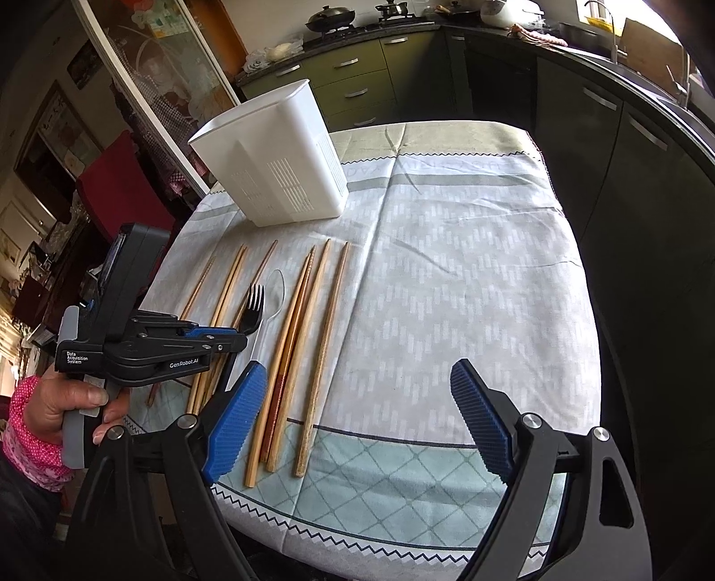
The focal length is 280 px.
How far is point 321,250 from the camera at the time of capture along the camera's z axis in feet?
0.974

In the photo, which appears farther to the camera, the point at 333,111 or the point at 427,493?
the point at 333,111

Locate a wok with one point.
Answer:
[329, 18]

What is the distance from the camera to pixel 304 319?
250mm

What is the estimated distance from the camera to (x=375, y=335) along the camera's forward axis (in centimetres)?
22.7

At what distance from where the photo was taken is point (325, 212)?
31.1 centimetres

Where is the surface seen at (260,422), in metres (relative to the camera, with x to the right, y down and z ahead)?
(-0.082, 0.109, 0.209)

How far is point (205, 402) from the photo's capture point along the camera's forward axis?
0.238 m

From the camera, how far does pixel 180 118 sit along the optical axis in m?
0.777

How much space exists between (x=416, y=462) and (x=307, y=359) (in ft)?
0.414

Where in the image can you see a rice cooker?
[505,11]

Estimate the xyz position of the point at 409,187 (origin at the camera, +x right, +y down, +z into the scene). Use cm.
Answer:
(6.5, -12.8, 30.7)

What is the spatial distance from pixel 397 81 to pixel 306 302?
1.697 metres

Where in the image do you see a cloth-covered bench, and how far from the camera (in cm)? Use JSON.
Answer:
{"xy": [469, 277], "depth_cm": 22.8}

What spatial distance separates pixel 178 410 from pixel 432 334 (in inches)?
11.05

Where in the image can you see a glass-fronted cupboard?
(165,75)

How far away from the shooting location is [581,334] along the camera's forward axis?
0.171 m

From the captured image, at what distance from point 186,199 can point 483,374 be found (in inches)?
92.75

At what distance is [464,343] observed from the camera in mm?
202

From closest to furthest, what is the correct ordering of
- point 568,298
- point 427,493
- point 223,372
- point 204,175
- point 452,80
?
point 427,493 → point 568,298 → point 223,372 → point 204,175 → point 452,80

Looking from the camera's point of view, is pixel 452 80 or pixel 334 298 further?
pixel 452 80
